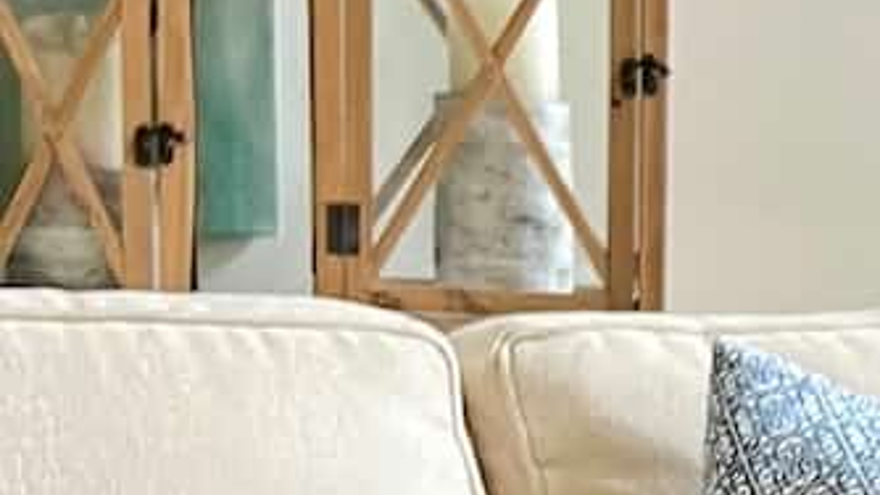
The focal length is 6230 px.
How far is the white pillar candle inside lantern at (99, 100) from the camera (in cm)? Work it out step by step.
Edges: (92, 19), (92, 167)
True span ≈ 8.9 cm
Apparent span = 167 - 19 = 148 px
Distance = focal length × true span / apparent span = 6230 × 8.9 / 148 = 374.6 cm
